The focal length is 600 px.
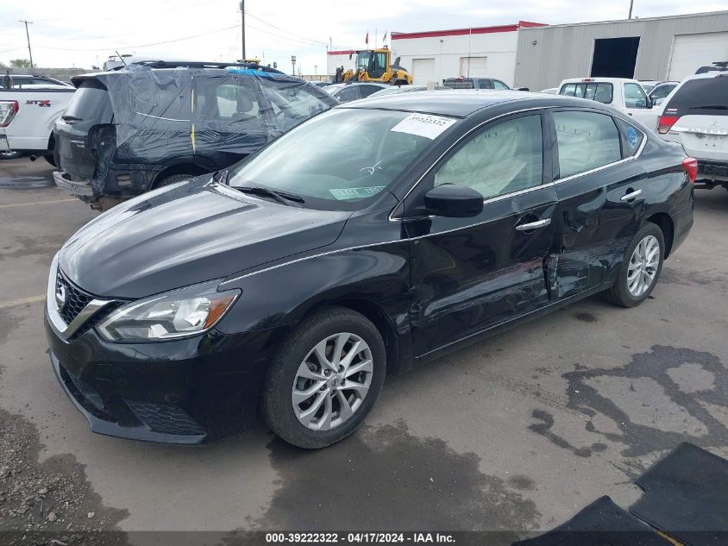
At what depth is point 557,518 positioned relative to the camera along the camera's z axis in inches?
101

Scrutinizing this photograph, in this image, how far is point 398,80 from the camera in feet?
87.0

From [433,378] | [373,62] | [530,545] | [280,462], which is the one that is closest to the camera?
[530,545]

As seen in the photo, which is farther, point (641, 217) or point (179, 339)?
point (641, 217)

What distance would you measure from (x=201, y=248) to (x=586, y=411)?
2300 millimetres

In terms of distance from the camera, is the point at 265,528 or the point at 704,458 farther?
the point at 704,458

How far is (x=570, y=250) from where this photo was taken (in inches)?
157

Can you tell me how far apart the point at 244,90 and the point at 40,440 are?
4.75 metres

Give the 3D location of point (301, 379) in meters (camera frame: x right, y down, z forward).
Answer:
(-0.30, 0.51, 2.81)

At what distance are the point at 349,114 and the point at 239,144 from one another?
2.70m

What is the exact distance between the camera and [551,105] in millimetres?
3984

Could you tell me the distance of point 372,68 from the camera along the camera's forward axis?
93.1ft

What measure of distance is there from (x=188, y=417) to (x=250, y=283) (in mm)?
642

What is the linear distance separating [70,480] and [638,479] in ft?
8.75

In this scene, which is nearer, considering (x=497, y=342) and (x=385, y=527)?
(x=385, y=527)

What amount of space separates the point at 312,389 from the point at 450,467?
772mm

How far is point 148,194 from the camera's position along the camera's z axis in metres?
3.88

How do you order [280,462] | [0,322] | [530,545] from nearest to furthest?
[530,545] → [280,462] → [0,322]

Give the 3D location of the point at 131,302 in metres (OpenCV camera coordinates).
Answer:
(-0.99, 0.13, 2.54)

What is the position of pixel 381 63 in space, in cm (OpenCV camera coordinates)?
(84, -996, 2828)

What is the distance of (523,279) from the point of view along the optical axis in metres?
3.71

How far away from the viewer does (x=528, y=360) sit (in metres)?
4.01

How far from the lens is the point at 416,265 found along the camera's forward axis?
10.2 feet
